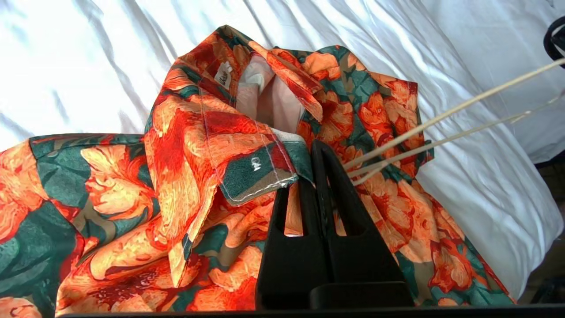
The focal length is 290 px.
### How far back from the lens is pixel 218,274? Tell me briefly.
From the lens, pixel 218,274 is about 0.259 meters away.

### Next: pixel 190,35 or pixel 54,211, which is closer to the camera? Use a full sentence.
In the depth comparison of pixel 190,35 and pixel 54,211, the closer one is pixel 54,211.

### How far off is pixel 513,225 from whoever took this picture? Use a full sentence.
The distance between the camera and pixel 513,225 comes out to 0.453 meters.

